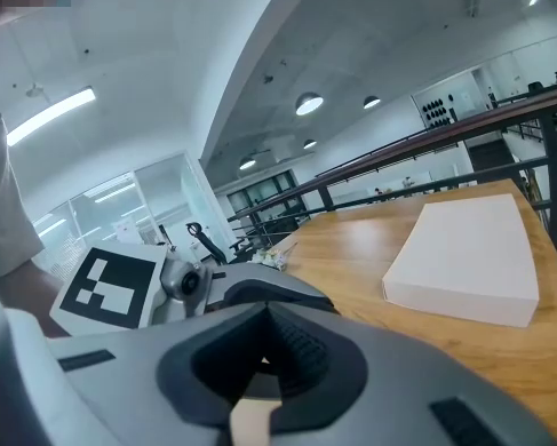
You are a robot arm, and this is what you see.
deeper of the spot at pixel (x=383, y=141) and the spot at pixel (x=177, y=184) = the spot at pixel (x=383, y=141)
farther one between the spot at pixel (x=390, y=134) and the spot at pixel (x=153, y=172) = the spot at pixel (x=390, y=134)
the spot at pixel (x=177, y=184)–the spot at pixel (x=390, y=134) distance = 6.04 m
